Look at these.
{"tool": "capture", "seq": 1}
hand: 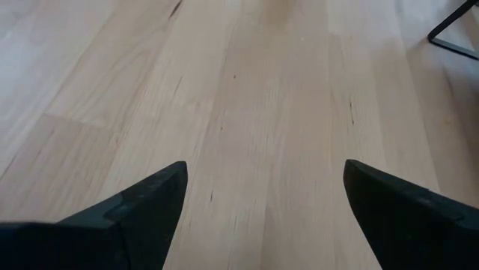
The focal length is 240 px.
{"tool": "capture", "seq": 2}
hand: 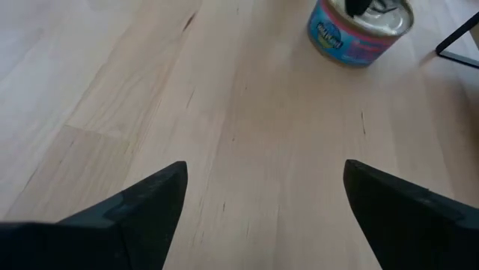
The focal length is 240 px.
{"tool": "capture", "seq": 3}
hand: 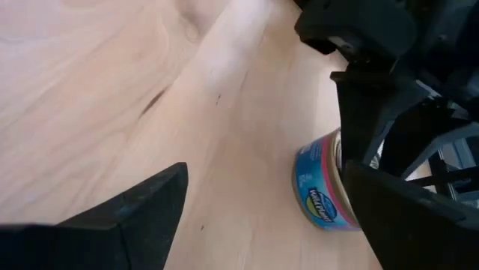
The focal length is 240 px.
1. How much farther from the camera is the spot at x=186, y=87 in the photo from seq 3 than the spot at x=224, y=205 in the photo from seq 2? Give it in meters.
0.024
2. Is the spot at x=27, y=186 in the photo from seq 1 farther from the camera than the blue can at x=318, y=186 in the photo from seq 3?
No.
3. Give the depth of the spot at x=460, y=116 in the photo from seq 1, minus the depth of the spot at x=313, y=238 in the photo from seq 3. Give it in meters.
0.043
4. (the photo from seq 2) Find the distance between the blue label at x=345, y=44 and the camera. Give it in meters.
0.213
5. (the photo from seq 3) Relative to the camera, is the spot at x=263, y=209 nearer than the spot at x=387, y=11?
No.
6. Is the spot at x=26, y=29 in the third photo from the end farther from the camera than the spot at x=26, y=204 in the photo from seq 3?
Yes.
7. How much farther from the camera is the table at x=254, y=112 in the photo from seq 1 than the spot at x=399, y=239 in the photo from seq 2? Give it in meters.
0.104
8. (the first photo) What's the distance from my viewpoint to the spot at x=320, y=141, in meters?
0.180
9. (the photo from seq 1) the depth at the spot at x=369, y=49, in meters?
0.249
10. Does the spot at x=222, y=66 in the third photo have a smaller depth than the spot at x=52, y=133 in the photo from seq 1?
No.
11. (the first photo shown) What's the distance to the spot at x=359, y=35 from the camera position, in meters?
0.255
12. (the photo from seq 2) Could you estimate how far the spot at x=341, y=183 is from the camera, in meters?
0.169
